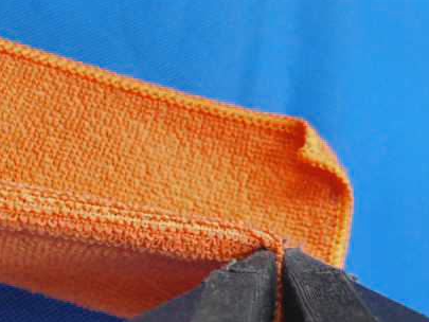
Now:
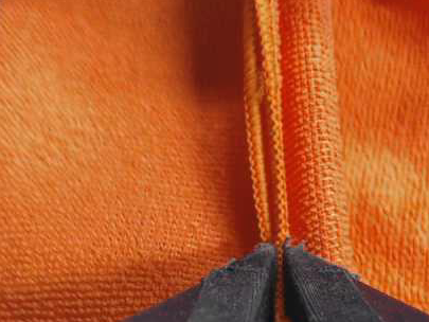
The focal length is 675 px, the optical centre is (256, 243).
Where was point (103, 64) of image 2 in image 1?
out of view
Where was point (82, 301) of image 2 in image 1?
out of view
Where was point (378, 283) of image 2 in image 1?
out of view
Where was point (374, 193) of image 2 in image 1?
out of view
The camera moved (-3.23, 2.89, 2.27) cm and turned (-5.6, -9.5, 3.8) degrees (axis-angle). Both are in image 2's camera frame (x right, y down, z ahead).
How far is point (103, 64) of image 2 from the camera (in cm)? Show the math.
In image 1: out of view, so can't triangulate
Depth ≈ 19.1 cm
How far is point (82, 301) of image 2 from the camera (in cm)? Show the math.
In image 1: out of view, so can't triangulate
Depth ≈ 16.8 cm
